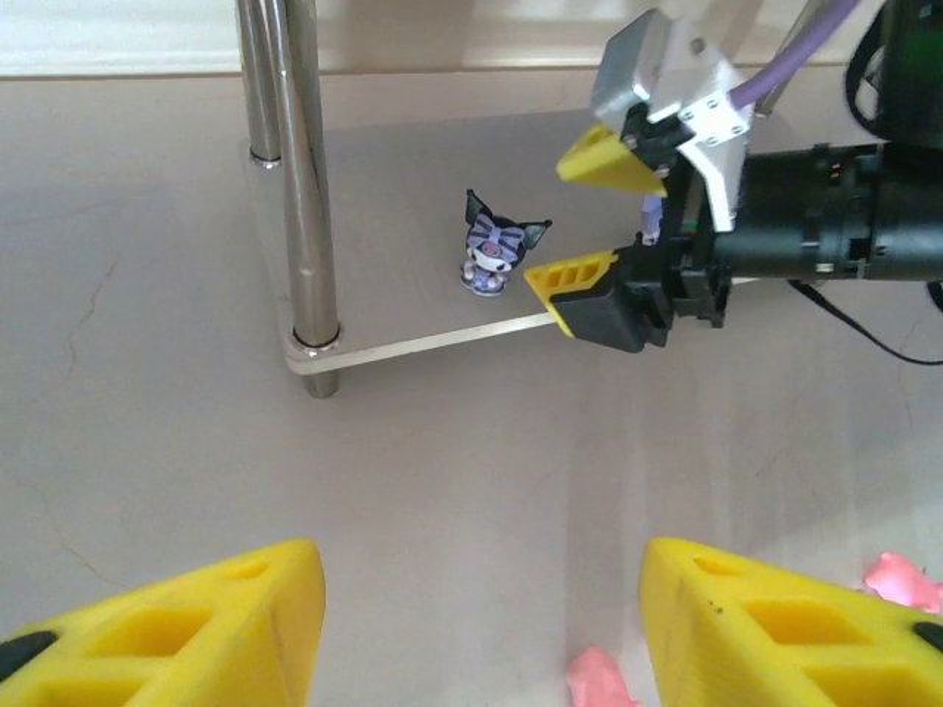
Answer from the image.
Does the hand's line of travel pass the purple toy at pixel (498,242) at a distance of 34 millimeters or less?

yes

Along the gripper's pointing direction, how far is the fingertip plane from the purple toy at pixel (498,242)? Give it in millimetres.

~264 millimeters

